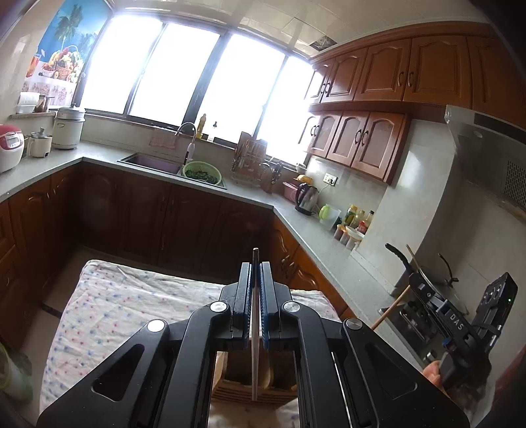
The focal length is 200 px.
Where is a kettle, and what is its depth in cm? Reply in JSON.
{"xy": [307, 194], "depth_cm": 154.7}
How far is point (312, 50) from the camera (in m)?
1.438
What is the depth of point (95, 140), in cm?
138.1
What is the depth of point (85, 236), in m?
1.162
